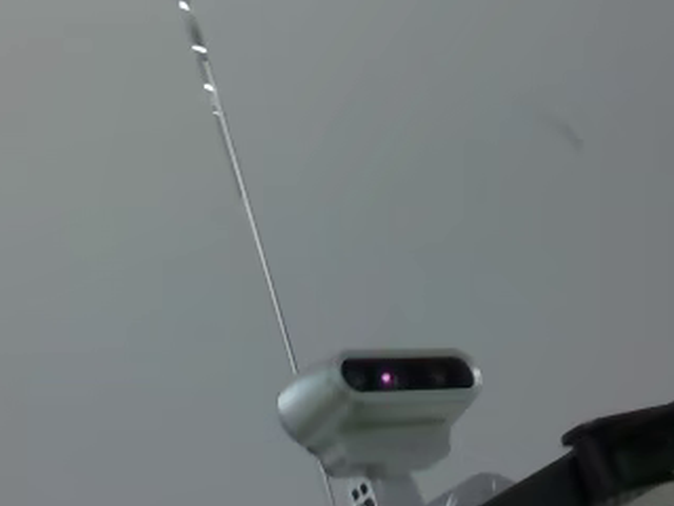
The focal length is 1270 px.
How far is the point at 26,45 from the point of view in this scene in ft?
2.886

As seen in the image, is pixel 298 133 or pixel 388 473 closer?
pixel 388 473

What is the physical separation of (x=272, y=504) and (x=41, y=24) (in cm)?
36.9

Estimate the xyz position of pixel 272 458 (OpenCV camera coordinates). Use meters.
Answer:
(-0.044, 0.140, 0.883)

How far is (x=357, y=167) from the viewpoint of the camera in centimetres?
90.0

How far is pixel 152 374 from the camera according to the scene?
0.877 metres

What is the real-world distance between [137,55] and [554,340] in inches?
14.02

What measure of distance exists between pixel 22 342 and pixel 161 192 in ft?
0.453

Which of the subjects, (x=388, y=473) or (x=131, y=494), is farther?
(x=131, y=494)

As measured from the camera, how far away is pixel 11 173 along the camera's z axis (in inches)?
34.40

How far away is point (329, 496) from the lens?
88.7 cm

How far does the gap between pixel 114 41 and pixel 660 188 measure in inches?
15.89

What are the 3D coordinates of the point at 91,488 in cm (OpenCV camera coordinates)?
(-16.5, 15.8, 86.8)

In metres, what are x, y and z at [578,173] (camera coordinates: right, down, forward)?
(0.173, -0.057, 0.917)

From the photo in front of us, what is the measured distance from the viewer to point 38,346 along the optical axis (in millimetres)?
870

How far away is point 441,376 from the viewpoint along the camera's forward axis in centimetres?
54.0

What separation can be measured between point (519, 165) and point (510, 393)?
0.528 feet

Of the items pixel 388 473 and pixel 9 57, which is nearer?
pixel 388 473

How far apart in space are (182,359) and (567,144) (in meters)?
0.314

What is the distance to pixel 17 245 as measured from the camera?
0.872m

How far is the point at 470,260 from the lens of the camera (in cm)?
90.6
